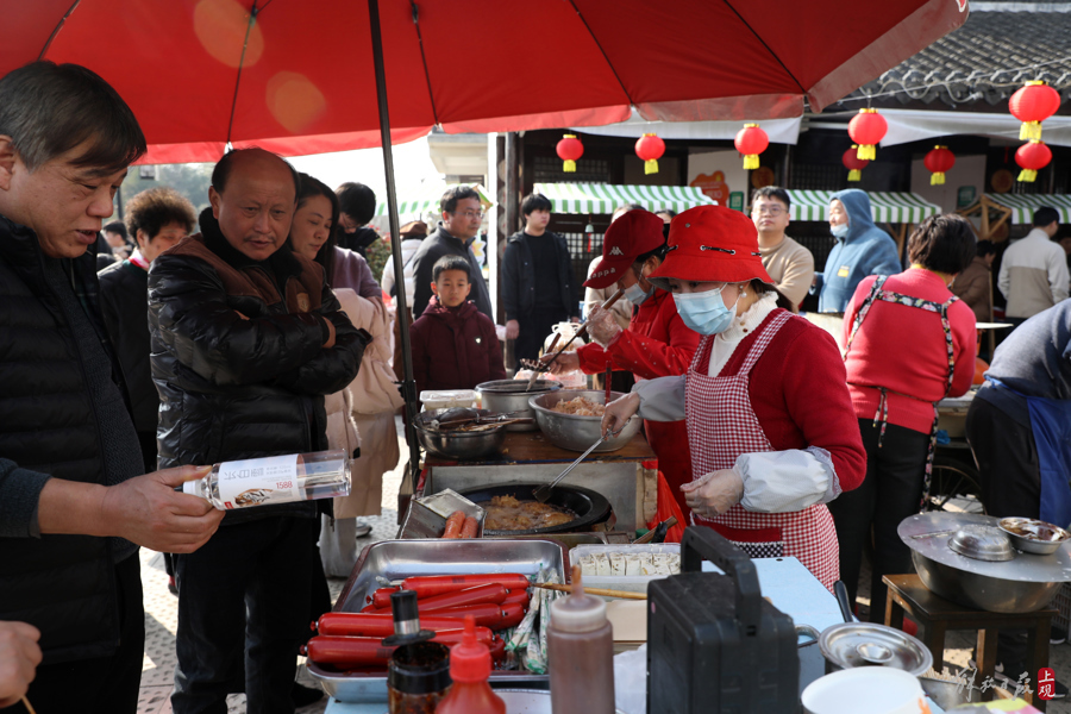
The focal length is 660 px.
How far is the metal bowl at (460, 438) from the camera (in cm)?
259.6
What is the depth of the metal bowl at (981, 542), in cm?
248.0
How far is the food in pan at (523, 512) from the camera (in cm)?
232.2
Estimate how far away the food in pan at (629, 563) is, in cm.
162.3
